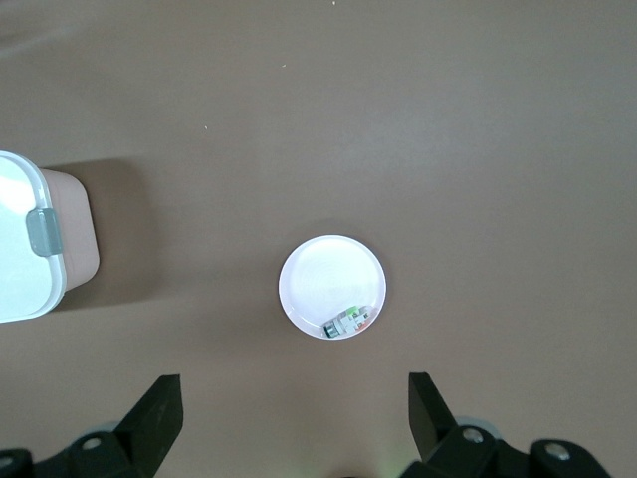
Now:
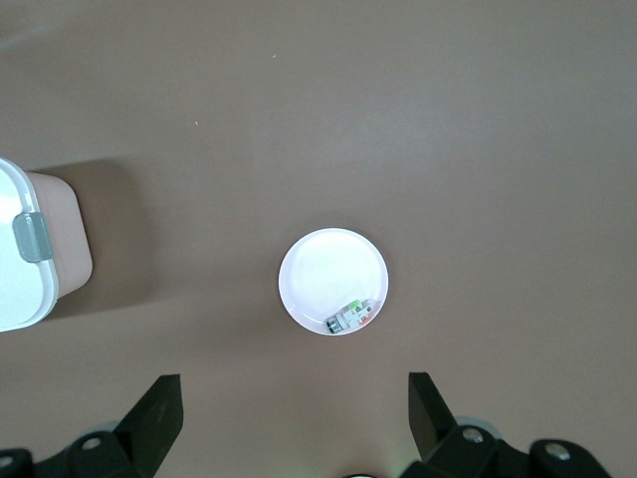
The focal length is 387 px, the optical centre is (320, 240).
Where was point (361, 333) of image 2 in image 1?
[358, 338]
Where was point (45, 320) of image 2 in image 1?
[52, 312]
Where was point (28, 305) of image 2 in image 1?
[37, 297]
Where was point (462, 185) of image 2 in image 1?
[462, 198]
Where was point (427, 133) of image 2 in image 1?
[430, 146]
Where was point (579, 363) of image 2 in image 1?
[572, 378]
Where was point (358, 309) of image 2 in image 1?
[355, 315]
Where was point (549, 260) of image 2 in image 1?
[546, 275]
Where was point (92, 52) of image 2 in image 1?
[108, 55]
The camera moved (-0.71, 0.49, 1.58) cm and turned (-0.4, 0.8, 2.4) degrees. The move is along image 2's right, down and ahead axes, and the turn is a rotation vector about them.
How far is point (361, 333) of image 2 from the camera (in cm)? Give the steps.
Same point in image 1: (358, 338)
Lens distortion: small
Corrected for the turn = (358, 338) rotated by (0.4, -0.8, -2.4) degrees = (356, 333)
Disparity in x = 356 - 361 = -5 px, too small to triangulate
Depth: about 67.6 cm
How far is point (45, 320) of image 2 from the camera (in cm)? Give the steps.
Same point in image 1: (52, 312)
Lens distortion: small
Corrected for the turn = (52, 312) rotated by (0.4, -0.8, -2.4) degrees = (48, 321)
Disparity in x = 48 - 45 = 3 px, too small to triangulate
Depth: about 68.1 cm
